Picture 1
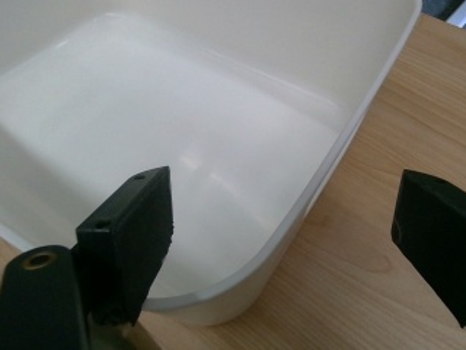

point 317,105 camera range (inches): 9.2
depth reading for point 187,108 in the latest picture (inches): 9.6
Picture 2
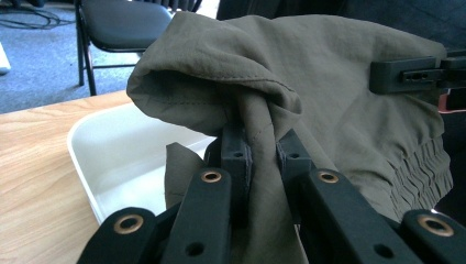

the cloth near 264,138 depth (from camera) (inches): 3.4
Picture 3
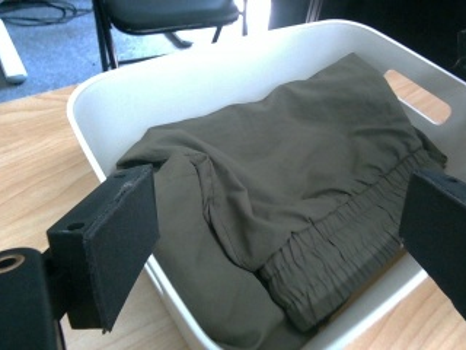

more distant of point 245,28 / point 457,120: point 245,28
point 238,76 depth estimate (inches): 10.7
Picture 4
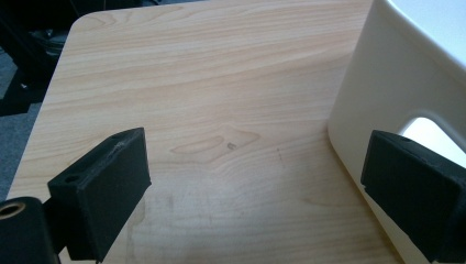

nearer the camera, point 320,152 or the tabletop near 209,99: point 320,152
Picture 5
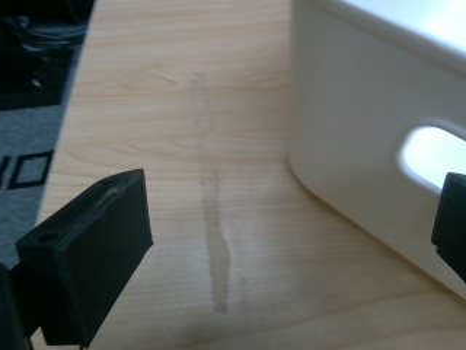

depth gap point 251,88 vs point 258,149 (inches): 1.2
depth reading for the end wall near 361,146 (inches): 4.4
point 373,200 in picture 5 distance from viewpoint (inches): 4.9
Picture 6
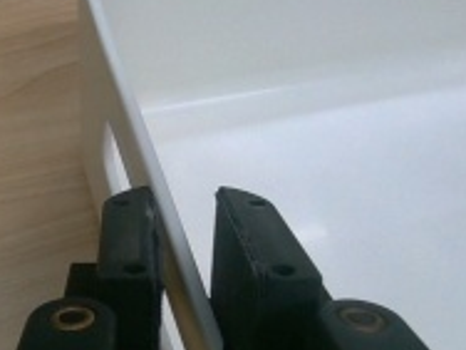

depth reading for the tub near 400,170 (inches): 9.5
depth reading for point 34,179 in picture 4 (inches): 6.1
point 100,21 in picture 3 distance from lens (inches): 33.2
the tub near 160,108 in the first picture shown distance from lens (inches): 9.7
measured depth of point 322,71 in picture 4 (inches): 8.1
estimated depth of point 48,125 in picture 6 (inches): 8.2
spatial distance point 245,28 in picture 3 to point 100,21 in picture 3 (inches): 16.6
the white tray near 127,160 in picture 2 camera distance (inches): 11.5
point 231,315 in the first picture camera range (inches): 5.7
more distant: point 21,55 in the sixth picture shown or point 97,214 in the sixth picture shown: point 21,55 in the sixth picture shown
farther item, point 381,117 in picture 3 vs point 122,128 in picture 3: point 381,117 in picture 3
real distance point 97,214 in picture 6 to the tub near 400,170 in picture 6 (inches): 5.0
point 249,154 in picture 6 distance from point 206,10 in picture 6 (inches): 2.3
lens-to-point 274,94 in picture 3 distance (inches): 11.5
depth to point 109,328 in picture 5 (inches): 4.9
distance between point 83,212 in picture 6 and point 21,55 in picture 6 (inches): 3.2
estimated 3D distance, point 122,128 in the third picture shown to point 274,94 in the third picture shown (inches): 5.5
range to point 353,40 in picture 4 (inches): 9.0
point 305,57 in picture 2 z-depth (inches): 6.8
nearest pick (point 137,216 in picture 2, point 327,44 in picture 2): point 137,216 in picture 2
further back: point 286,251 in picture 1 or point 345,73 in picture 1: point 345,73 in picture 1
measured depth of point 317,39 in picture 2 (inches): 6.8
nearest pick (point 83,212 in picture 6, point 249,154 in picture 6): point 83,212 in picture 6
